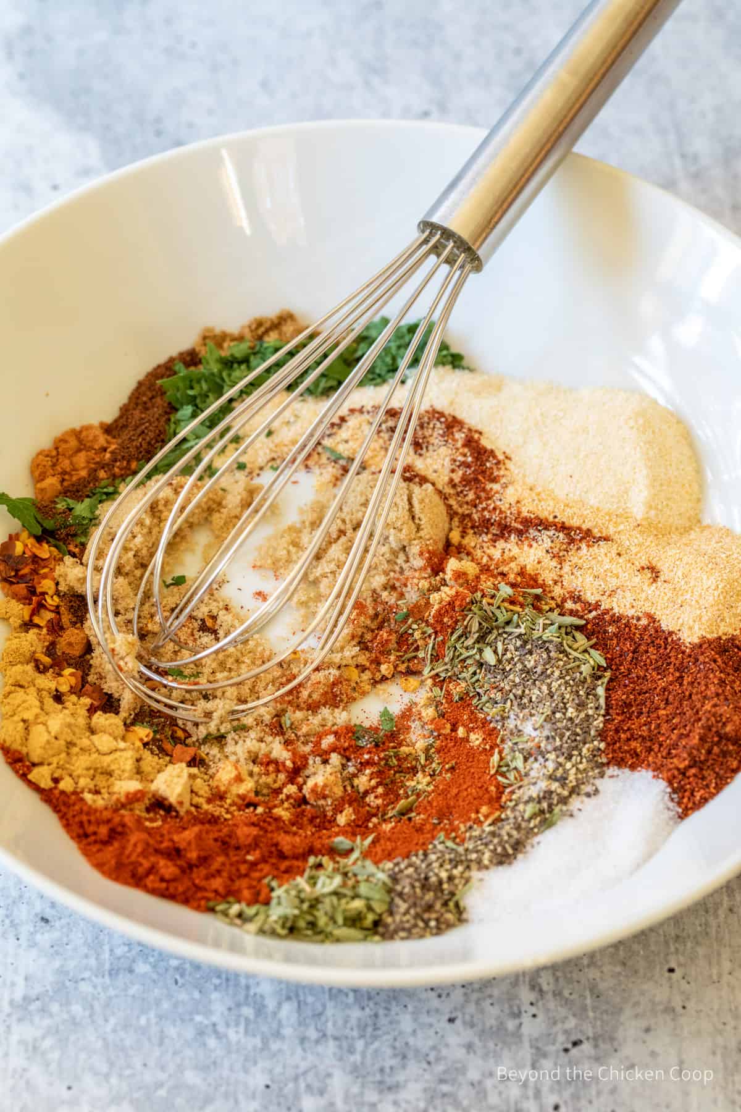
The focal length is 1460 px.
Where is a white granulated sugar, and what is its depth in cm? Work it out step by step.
Location: (582, 850)
Endpoints: (471, 920), (669, 795)
Span in the image = sqrt((669 - 471)^2 + (920 - 795)^2) = 234 px
Physical span: about 6.0 cm
Distance = focal length * physical span / span in the image = 1460 * 6.0 / 234 = 37.4 cm
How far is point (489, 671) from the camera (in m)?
0.418
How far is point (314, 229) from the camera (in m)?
0.494
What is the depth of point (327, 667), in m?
0.429
